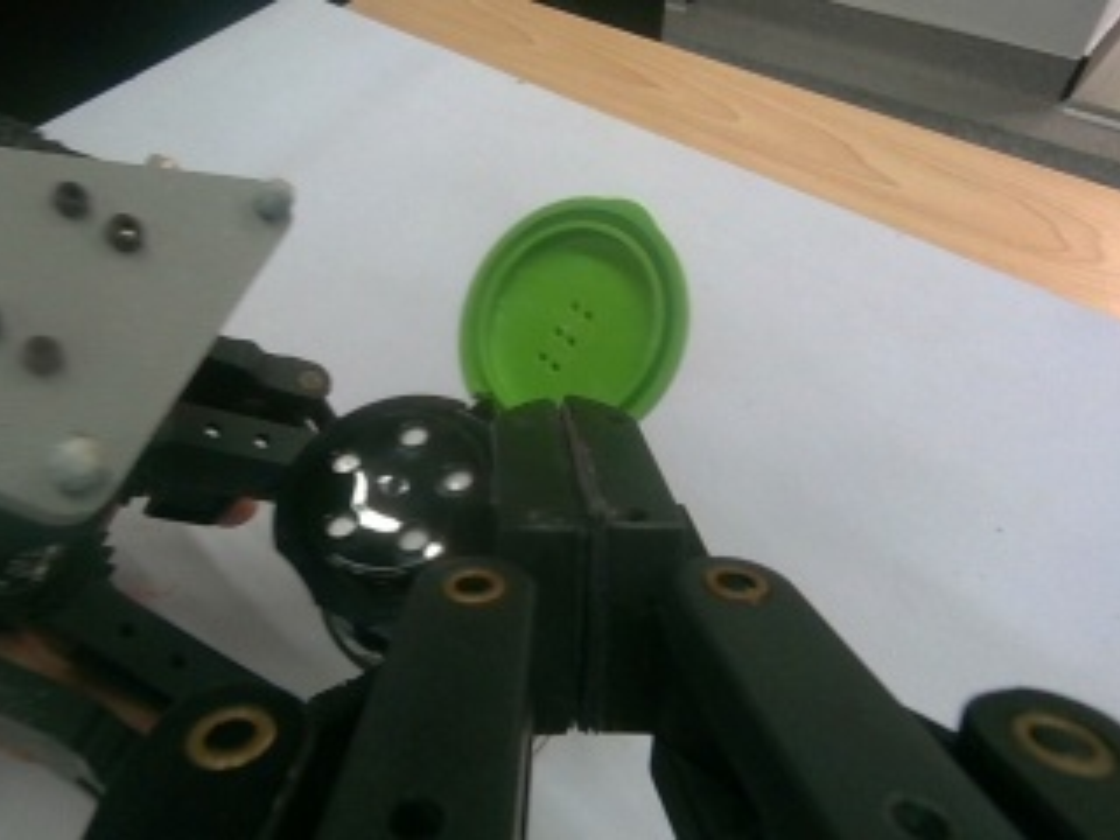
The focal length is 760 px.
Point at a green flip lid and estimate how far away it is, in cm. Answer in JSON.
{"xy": [575, 327], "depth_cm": 12.4}
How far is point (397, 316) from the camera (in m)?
0.29
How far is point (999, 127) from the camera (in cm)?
134.5
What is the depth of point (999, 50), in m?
1.29
